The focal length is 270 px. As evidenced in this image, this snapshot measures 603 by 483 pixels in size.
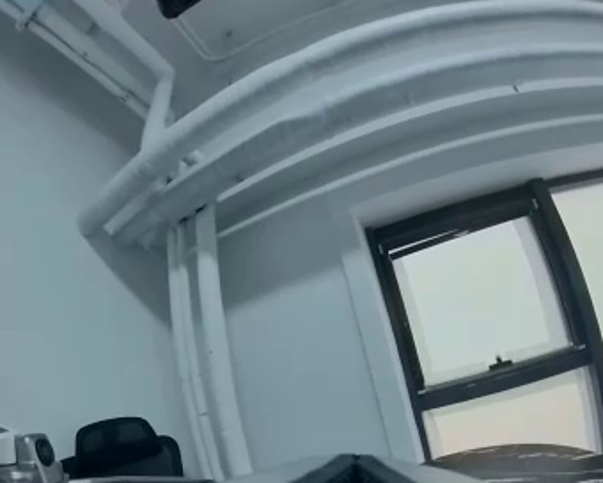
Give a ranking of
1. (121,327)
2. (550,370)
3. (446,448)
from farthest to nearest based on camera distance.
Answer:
1. (121,327)
2. (446,448)
3. (550,370)

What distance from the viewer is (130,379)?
1.064 m

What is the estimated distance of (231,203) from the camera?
1.393 meters

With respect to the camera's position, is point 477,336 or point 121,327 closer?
point 477,336

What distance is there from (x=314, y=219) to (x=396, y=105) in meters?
0.574

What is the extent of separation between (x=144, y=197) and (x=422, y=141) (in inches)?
51.18

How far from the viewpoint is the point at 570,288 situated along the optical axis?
864 millimetres

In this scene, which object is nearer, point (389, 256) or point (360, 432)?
point (360, 432)

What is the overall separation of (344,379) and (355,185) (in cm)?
83.7

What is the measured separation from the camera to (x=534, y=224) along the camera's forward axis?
1069 millimetres

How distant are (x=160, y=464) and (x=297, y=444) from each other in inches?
23.35

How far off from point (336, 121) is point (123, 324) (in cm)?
128.1

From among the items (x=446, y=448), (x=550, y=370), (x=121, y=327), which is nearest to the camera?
(x=550, y=370)

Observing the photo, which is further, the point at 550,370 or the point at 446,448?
the point at 446,448

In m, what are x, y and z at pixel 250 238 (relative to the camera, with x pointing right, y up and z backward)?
(-0.251, 0.017, -1.377)

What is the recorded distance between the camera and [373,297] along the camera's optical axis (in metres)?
0.992

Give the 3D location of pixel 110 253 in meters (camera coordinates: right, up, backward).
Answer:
(-0.971, -0.008, -1.295)

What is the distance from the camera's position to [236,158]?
1092 millimetres

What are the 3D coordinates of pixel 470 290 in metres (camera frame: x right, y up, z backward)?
(0.831, -0.205, -1.141)

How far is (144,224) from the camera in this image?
4.218ft

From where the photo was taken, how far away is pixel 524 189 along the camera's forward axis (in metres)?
1.135

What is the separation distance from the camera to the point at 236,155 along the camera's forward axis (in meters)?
1.087

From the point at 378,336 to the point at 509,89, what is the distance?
117.4 centimetres
